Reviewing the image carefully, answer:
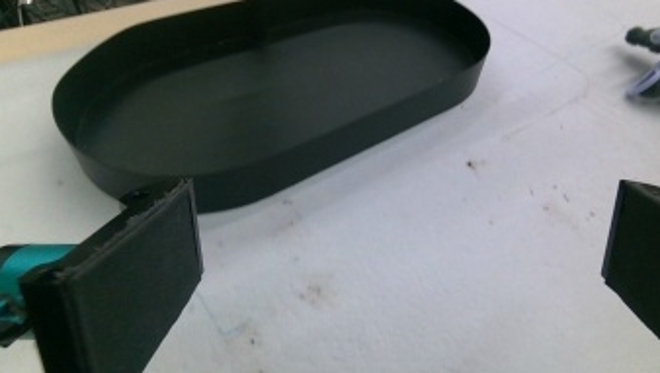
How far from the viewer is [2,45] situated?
13.47 inches

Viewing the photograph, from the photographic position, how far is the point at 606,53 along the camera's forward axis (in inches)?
14.34

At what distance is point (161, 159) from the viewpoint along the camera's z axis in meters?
0.248

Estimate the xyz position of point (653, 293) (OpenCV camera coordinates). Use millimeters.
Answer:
(63, 21, 78)

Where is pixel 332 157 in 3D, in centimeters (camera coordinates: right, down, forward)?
(0.2, -1.7, 24.6)

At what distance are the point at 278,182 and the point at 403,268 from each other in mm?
80

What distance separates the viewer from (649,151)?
277 millimetres

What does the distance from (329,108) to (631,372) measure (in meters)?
0.217

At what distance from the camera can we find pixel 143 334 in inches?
2.81

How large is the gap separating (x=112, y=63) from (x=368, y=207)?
18.8 centimetres

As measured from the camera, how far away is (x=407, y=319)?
0.191m

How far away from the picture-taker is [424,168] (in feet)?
0.836

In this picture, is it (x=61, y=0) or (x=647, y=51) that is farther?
(x=61, y=0)

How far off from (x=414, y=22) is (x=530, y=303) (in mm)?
268

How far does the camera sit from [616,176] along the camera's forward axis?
25.8 centimetres

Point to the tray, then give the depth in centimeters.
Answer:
(268, 96), 29.0 centimeters

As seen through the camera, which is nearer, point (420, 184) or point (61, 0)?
point (420, 184)

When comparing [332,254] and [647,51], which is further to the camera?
[647,51]
